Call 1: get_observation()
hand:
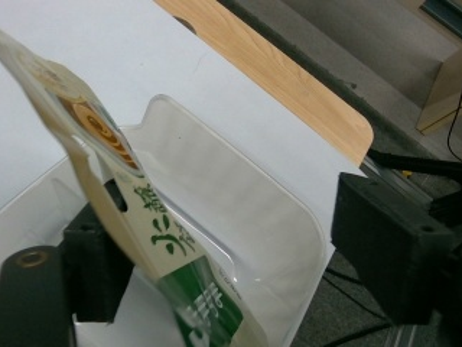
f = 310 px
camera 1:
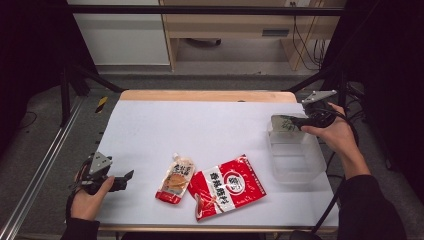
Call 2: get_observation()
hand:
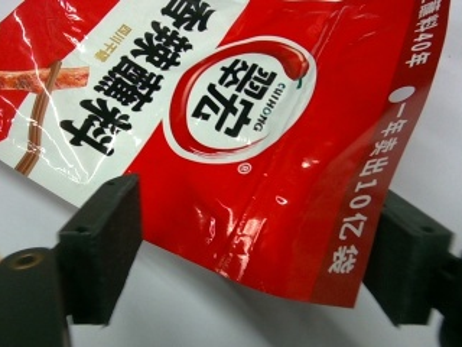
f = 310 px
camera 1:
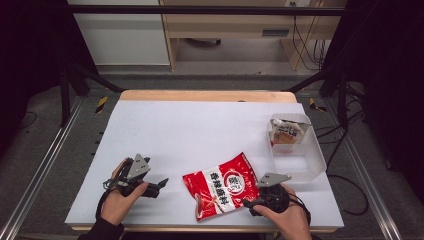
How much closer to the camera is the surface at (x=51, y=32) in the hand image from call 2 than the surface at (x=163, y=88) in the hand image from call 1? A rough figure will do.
13 centimeters

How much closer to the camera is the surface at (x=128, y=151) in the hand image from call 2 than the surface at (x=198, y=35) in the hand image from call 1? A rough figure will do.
21 centimeters

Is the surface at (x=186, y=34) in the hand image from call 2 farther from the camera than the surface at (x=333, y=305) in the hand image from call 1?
No

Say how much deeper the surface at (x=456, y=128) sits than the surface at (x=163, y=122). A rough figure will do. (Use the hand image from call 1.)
121 centimeters

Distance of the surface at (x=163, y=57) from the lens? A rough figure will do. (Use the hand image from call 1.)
29 centimeters

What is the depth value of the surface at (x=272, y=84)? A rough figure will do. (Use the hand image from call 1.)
35 centimeters

